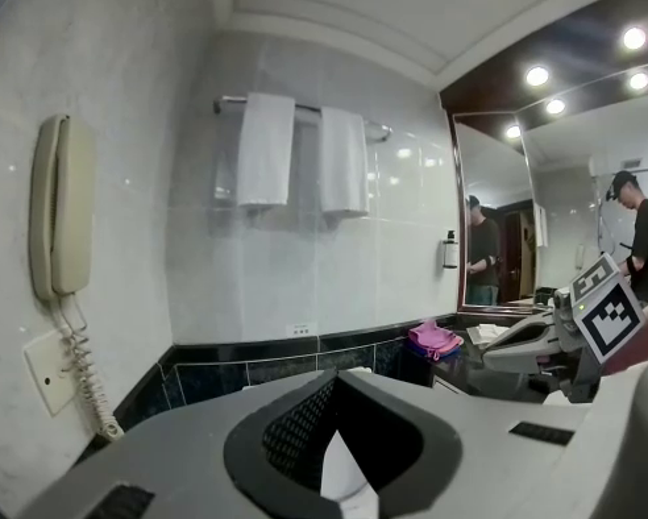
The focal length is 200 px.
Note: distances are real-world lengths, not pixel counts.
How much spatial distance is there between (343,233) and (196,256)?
0.457 meters

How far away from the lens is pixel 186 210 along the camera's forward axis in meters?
0.519

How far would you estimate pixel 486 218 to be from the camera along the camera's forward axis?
814mm

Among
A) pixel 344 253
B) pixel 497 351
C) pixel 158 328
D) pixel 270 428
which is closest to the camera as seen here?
pixel 270 428

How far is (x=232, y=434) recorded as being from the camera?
1.87 inches

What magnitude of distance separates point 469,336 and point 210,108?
1.320m

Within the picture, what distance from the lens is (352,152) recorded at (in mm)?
569

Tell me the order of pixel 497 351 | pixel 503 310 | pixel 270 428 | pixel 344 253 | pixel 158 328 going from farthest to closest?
pixel 503 310
pixel 344 253
pixel 158 328
pixel 497 351
pixel 270 428

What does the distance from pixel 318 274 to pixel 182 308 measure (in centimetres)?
42.9

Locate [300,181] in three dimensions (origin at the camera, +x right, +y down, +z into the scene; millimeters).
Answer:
(-75, -251, 618)

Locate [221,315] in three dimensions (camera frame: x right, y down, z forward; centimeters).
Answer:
(-30.6, 16.4, 55.0)

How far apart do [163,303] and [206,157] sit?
1.460ft

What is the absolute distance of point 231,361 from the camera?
0.555 metres

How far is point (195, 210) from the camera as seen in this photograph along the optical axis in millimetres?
527

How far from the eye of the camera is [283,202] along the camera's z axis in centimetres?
50.5

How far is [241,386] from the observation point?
1.842 feet

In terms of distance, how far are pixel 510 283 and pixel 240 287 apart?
3.871 ft

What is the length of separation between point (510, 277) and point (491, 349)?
0.910 m

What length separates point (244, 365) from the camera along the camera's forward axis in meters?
0.567

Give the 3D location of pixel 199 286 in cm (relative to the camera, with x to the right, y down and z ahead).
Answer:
(-36.4, 7.5, 53.2)

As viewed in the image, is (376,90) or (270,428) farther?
(376,90)

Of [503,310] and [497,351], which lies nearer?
[497,351]

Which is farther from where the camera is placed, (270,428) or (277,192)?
(277,192)
